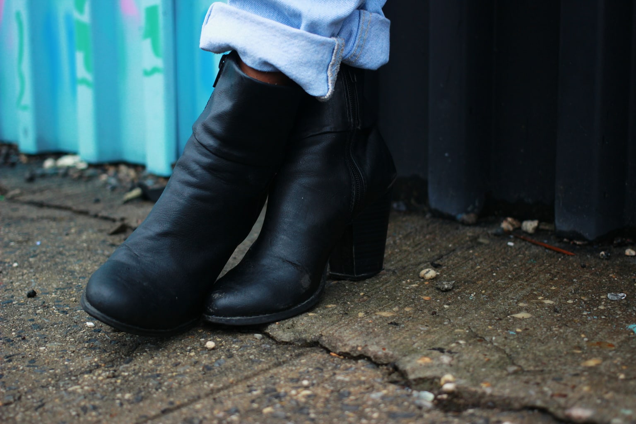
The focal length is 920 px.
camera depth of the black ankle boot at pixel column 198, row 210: 82.9 centimeters
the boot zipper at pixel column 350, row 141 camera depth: 87.9 centimeters
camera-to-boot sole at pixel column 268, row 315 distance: 82.4 centimeters
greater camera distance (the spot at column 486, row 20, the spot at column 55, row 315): the spot at column 486, row 20
